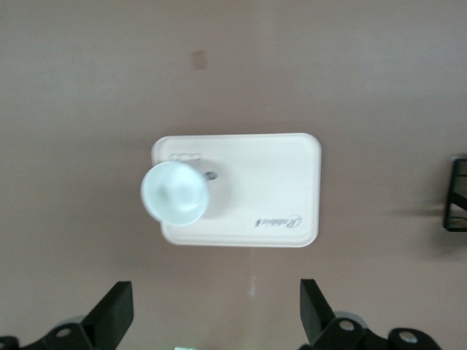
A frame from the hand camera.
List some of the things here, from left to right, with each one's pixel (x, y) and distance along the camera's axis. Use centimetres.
- white cup: [176, 192]; 53.8 cm
- white plastic tray: [265, 192]; 53.2 cm

